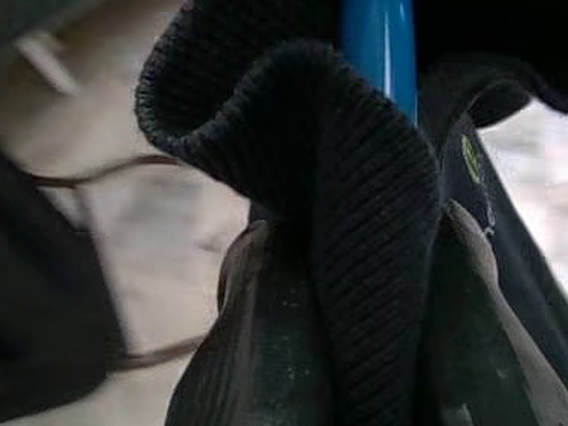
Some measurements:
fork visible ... No.
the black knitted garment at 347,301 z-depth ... 2.3 inches.
